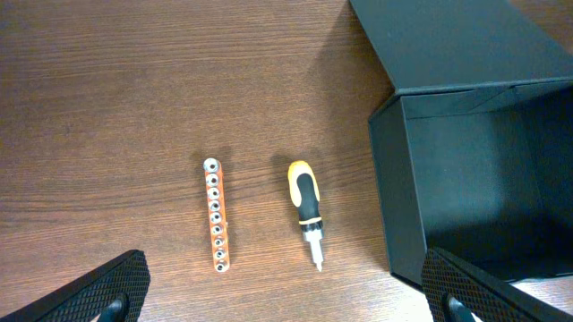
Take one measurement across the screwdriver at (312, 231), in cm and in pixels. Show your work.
Physical size ≈ 12.1 cm
Endpoints: (298, 161), (320, 270)
Size in pixels = √((320 − 298)² + (270 − 161)²) = 111 px
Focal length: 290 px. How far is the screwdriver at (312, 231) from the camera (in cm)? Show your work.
Depth = focal length × physical size / size in pixels = 290 × 12.1 / 111 = 31.6 cm
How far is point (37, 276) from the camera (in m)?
0.303
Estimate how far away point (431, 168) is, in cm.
34.4
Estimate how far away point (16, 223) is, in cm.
31.0
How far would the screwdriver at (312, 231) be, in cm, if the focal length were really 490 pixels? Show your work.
Depth = focal length × physical size / size in pixels = 490 × 12.1 / 111 = 53.4 cm
